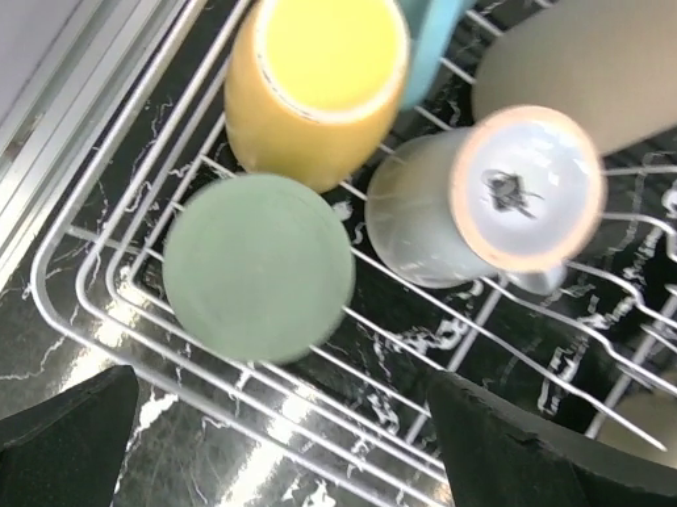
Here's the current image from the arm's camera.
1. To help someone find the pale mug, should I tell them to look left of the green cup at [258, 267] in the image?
no
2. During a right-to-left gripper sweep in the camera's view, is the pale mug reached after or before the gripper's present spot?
before
